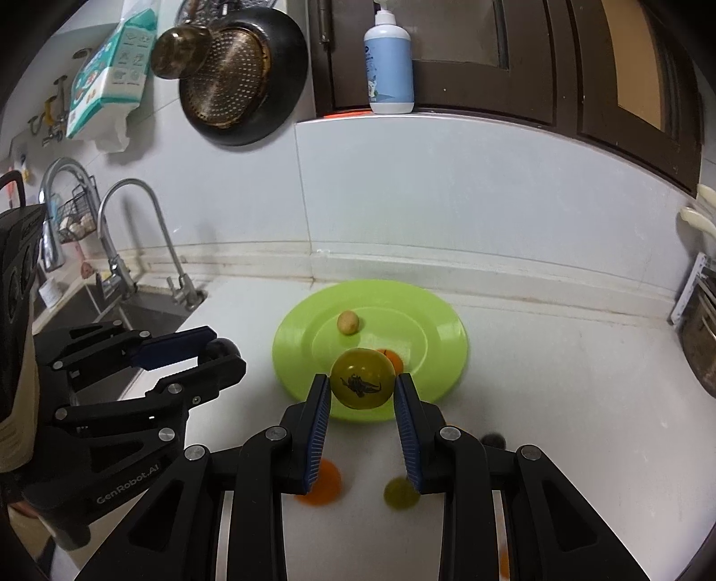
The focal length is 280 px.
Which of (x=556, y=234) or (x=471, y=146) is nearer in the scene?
(x=471, y=146)

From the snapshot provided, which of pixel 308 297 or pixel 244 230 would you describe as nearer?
pixel 308 297

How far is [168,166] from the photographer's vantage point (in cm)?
37.0

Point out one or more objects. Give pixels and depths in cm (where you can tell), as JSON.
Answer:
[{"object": "dark purple fruit", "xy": [226, 344], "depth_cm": 14.8}, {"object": "yellow-green fruit", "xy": [363, 379], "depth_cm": 11.3}, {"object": "orange fruit", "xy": [395, 359]}, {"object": "small pale fruit", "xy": [348, 322], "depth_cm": 31.5}, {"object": "lime-green plate", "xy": [443, 326], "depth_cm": 31.2}]

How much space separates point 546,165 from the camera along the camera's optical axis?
10.03 inches

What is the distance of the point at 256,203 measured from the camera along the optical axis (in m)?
0.39

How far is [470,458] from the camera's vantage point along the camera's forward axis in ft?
0.21

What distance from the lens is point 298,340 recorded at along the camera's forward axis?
0.31m

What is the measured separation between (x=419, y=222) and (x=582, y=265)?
0.26 metres

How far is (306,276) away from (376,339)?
0.18 m

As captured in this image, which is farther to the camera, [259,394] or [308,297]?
[308,297]

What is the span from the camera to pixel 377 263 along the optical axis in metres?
0.39

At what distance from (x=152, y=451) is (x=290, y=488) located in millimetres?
52

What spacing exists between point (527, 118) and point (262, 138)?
0.38 m

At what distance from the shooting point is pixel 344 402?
11.7cm

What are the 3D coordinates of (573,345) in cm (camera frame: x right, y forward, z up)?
(28.1, 28.6, -5.1)

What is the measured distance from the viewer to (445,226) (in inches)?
13.71

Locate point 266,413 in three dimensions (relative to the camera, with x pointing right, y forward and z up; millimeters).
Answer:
(-95, 251, -107)
